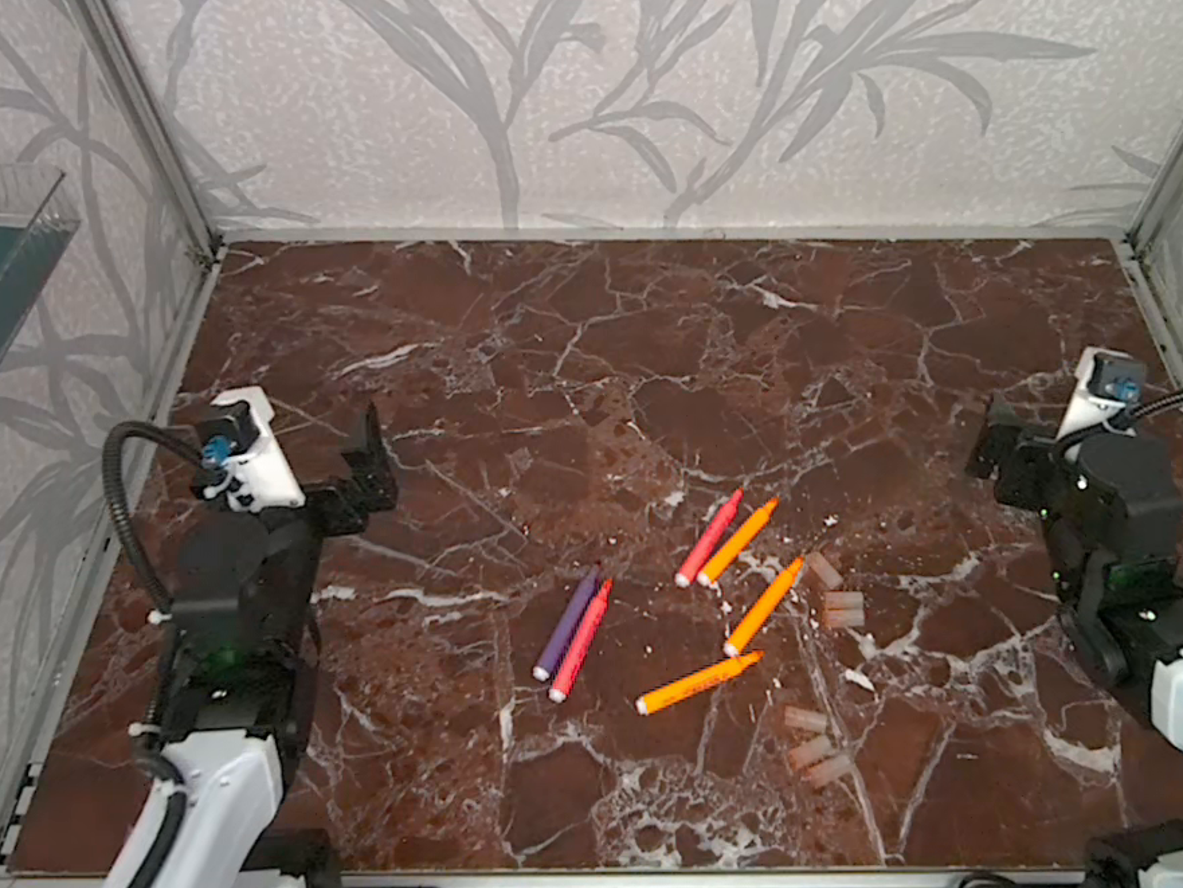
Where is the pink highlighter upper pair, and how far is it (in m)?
(735, 499), 0.999 m
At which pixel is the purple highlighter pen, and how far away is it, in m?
(582, 591), 0.929 m
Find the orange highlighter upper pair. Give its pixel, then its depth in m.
(709, 572), 0.944 m
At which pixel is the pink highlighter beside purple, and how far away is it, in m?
(598, 613), 0.915 m
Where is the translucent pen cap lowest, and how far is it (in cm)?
(815, 752), 84.1 cm
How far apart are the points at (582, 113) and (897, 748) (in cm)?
73.7
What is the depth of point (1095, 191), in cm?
124.7
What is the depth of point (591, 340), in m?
1.14
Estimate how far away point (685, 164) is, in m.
1.21
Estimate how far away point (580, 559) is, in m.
0.96
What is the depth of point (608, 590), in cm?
93.5
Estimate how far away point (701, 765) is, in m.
0.84
